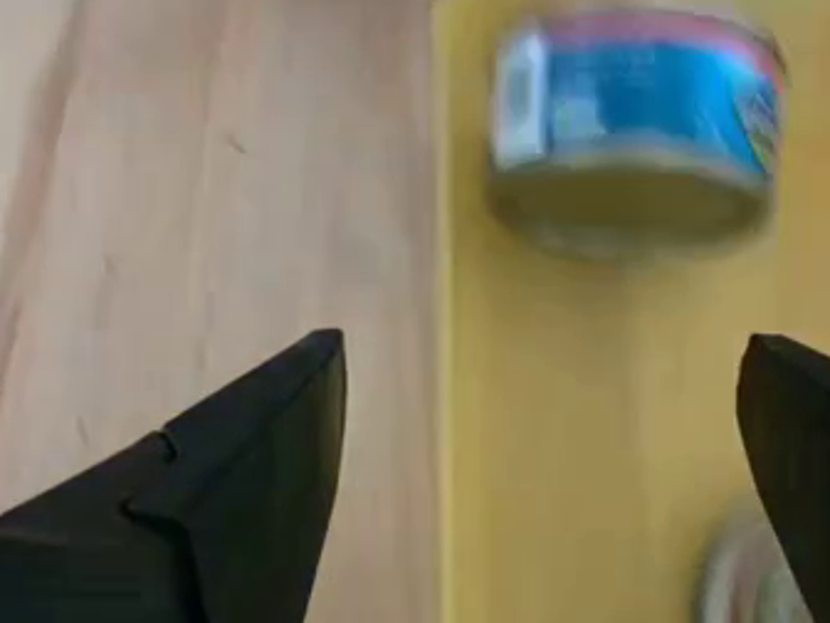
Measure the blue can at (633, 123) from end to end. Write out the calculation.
True size ~ 7.3 cm
Opposite edges: (493, 114), (779, 133)
Size in pixels = sqrt((779 - 493)**2 + (133 - 114)**2) = 287 px
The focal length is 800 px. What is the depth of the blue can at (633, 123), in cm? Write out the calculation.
Depth = focal length * true size / size in pixels = 800 * 7.3 / 287 = 20.3 cm
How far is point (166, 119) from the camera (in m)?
0.264
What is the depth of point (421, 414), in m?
0.238
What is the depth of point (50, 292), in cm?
24.1
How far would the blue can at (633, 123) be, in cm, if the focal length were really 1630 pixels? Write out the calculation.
Depth = focal length * true size / size in pixels = 1630 * 7.3 / 287 = 41.5 cm
